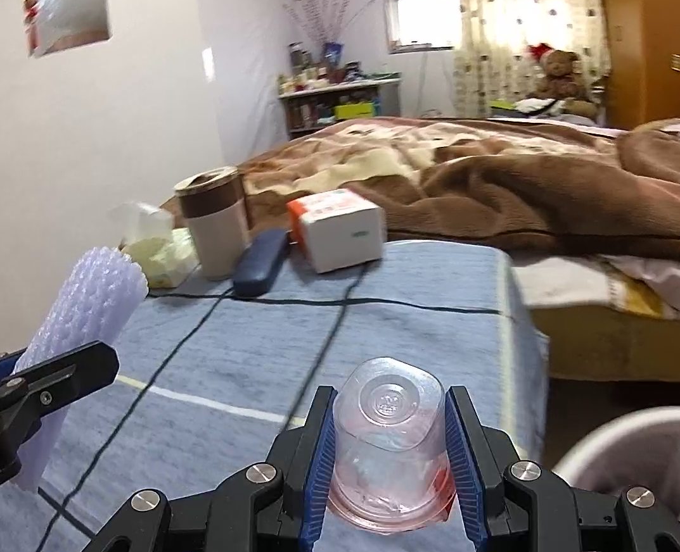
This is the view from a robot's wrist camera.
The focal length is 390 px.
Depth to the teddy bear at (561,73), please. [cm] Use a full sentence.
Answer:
The z-distance from the camera to the teddy bear at (561,73) is 191.7 centimetres.
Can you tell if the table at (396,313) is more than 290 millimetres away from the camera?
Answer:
Yes.
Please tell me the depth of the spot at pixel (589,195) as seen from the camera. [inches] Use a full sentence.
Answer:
From where the picture was taken, the spot at pixel (589,195) is about 21.7 inches away.
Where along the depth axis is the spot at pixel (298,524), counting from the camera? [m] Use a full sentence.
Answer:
The distance from the camera to the spot at pixel (298,524) is 0.065 metres.
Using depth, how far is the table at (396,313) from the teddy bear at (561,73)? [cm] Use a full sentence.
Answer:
The direct distance between the table at (396,313) and the teddy bear at (561,73) works out to 241.2 centimetres.
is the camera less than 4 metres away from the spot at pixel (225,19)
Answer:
Yes.
